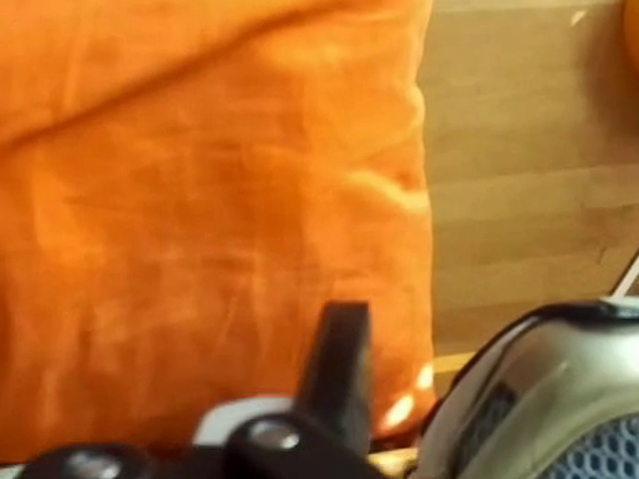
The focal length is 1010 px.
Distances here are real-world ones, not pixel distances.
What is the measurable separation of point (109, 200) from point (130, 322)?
0.05 m

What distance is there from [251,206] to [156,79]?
66mm

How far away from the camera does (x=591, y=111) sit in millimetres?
676

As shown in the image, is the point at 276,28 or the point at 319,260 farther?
the point at 319,260

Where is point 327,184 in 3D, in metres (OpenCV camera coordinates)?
(0.004, -0.023, 0.431)

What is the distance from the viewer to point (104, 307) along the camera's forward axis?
1.408 ft

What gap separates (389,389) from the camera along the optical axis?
475 mm

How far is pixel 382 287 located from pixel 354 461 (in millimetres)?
347

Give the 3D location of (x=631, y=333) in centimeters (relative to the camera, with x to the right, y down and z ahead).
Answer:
(6.5, 1.9, 20.4)

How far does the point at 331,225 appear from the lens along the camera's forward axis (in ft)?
1.44

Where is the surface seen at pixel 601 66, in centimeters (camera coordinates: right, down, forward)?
(19.0, -11.7, 66.7)

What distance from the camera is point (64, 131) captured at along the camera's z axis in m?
0.40

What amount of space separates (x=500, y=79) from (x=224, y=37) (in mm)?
307

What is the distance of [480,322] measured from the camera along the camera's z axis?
0.71 m

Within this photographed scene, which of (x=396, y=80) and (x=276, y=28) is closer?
(x=276, y=28)

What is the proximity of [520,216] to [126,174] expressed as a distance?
0.35 metres

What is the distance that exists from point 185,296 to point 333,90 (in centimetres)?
10.6

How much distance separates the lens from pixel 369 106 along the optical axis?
1.422 ft

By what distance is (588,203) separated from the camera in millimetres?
696

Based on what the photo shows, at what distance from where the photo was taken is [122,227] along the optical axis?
0.42 metres
